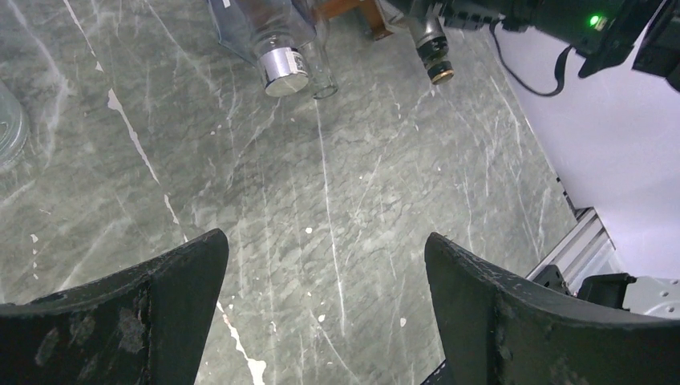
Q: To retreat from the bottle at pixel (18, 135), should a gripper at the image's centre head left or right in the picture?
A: right
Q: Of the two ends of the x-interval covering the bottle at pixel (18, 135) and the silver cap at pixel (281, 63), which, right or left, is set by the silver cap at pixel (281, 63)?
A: right
